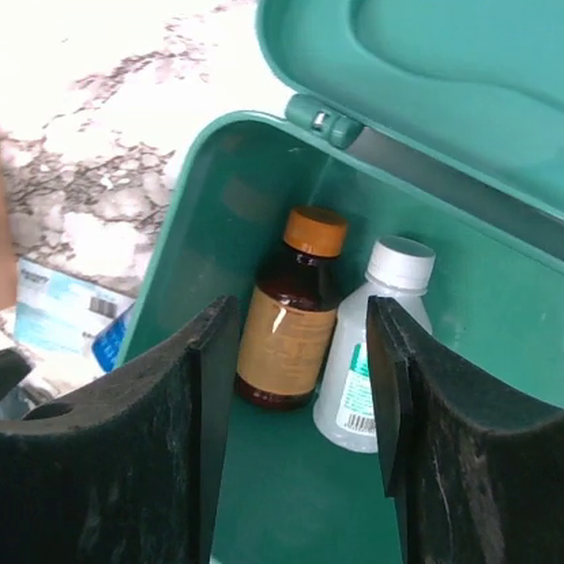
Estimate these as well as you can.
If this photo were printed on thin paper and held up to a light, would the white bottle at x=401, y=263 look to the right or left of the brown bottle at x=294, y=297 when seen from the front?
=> right
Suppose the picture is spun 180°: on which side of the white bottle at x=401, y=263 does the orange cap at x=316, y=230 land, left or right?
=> right
